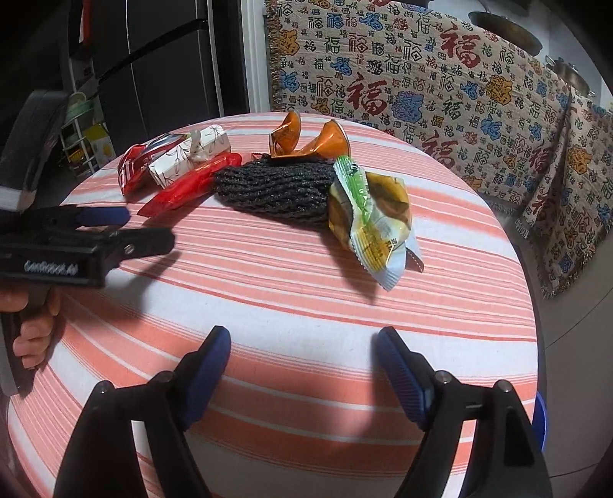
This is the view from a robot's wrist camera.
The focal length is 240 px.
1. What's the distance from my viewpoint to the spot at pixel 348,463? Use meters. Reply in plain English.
The range from the camera to the spot at pixel 348,463 is 0.082 m.
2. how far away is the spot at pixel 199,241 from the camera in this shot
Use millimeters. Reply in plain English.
From where the picture was taken, the spot at pixel 199,241 is about 175 mm away.
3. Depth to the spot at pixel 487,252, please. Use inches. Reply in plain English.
Looking through the camera, the spot at pixel 487,252 is about 6.6 in away.
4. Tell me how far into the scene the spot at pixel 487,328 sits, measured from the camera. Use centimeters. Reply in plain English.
The spot at pixel 487,328 appears at a camera distance of 12.3 cm.
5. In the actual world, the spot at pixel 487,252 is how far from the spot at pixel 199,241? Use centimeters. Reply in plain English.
Taking depth into account, the spot at pixel 487,252 and the spot at pixel 199,241 are 25.2 cm apart.
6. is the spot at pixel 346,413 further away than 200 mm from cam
No.
